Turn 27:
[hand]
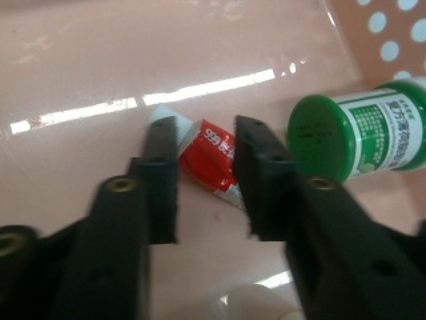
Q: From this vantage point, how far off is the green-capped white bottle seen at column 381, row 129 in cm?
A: It's 11.0 cm away.
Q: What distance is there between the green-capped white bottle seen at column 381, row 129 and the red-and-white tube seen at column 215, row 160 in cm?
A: ~6.2 cm
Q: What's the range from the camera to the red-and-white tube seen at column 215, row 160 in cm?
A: I'd estimate 11.3 cm.
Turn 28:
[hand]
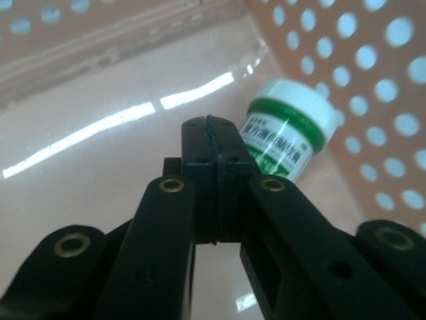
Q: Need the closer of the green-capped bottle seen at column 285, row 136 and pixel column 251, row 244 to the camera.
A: That's pixel column 251, row 244.
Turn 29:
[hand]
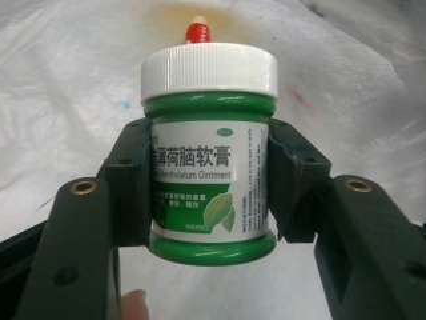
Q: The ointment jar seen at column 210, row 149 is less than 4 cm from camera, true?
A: No
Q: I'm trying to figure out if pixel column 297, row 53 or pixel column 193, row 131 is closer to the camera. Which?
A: pixel column 193, row 131
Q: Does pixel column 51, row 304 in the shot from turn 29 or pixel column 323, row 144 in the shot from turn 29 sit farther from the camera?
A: I'd go with pixel column 323, row 144 in the shot from turn 29.
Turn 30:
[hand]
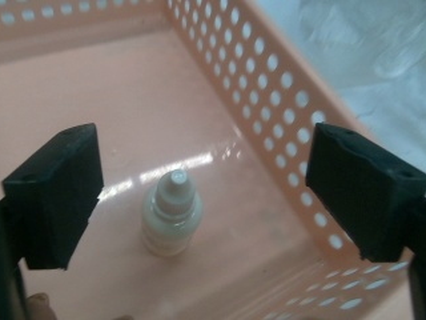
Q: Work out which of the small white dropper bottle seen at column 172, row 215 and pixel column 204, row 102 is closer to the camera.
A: The small white dropper bottle seen at column 172, row 215 is closer to the camera.
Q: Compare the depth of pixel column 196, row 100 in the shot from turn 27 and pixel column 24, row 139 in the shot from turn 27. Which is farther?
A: It would be pixel column 196, row 100 in the shot from turn 27.
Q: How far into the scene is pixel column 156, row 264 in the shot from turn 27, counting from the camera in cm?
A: Approximately 12.0 cm.
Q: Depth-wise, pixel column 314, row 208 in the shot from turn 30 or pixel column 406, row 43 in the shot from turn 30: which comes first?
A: Should be pixel column 314, row 208 in the shot from turn 30.
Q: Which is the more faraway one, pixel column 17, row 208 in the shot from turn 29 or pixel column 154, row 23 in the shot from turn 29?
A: The more distant is pixel column 154, row 23 in the shot from turn 29.
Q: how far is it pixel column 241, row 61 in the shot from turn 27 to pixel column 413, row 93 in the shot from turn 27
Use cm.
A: Looks like 7.3 cm.
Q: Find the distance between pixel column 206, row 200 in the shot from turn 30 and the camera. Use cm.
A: Approximately 20.0 cm.
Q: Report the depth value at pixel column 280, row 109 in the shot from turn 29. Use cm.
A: Approximately 24.8 cm.
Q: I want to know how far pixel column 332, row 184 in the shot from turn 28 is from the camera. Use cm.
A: It's 16.1 cm away.
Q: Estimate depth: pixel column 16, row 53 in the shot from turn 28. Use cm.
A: 14.0 cm.
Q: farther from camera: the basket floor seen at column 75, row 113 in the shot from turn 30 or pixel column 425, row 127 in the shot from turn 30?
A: Probably pixel column 425, row 127 in the shot from turn 30.
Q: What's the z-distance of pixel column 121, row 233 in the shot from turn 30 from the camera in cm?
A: Around 17.8 cm.
